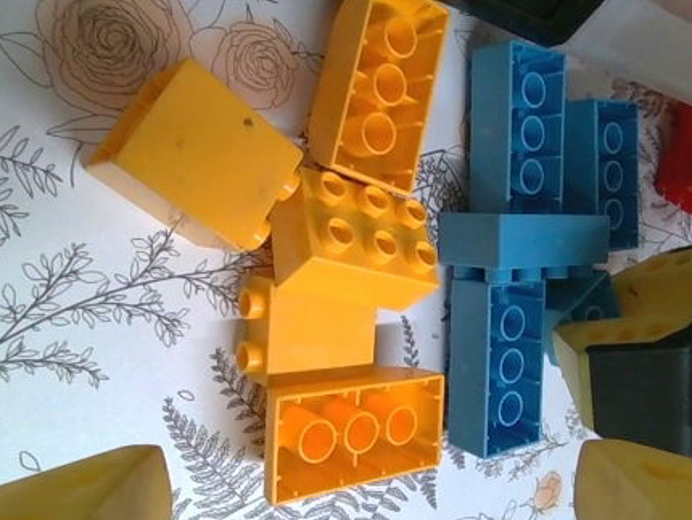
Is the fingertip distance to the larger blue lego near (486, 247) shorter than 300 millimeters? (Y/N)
Y
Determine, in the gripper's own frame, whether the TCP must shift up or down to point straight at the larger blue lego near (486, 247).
down
